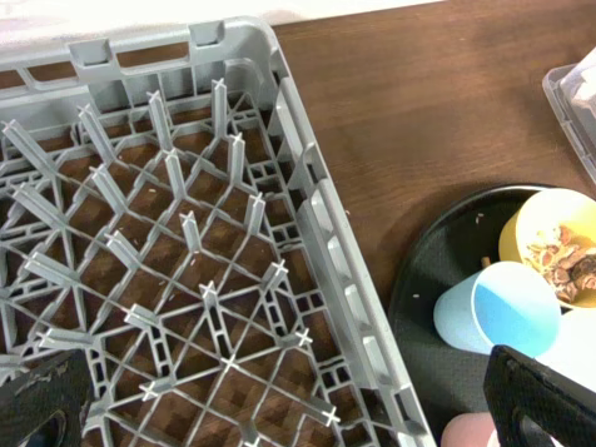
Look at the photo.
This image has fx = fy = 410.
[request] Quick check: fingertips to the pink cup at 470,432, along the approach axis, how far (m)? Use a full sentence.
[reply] Moving straight along its axis, the tool tip reaches the level of the pink cup at 470,432 after 0.16 m.
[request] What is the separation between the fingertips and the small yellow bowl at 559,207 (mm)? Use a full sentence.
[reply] From the end effector fingertips to the small yellow bowl at 559,207 it is 424 mm.
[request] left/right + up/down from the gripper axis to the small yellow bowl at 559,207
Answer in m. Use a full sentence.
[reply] To line the gripper up with the small yellow bowl at 559,207 in its own frame, it should move 0.27 m to the right and 0.09 m down.
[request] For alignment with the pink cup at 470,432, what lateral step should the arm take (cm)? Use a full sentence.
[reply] Compared with the fingertips, the pink cup at 470,432 sits off to the side by 15 cm to the right.
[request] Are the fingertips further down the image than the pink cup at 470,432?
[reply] No.
